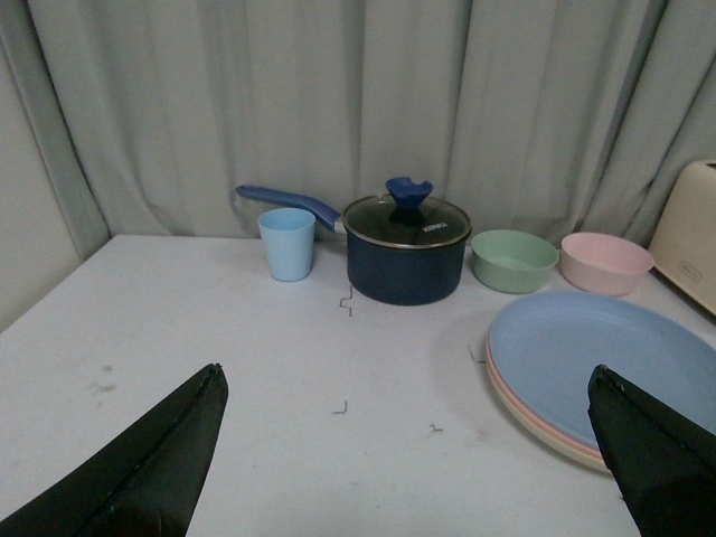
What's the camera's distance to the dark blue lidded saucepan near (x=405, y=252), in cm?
53.1

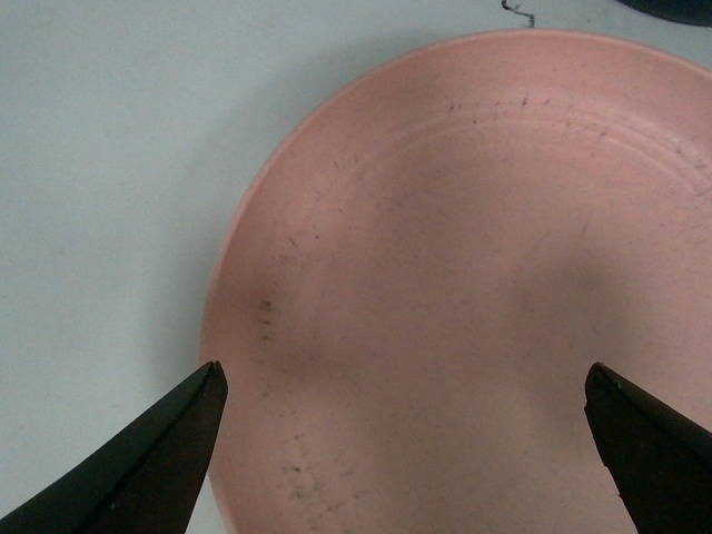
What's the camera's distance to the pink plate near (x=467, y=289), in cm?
16.3

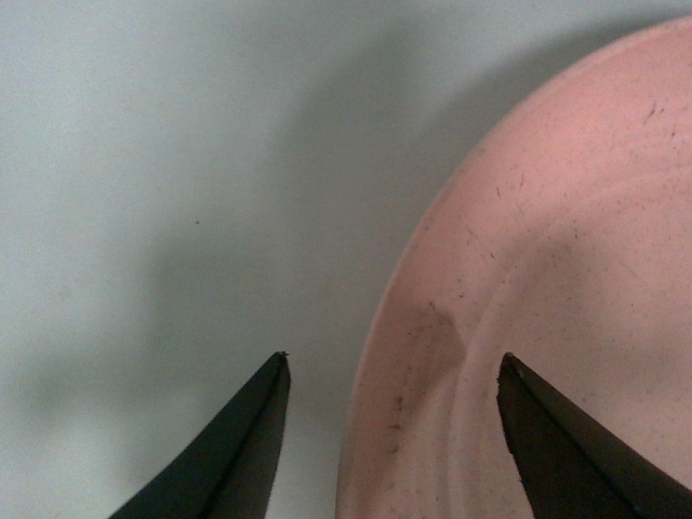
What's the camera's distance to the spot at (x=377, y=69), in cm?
12.4

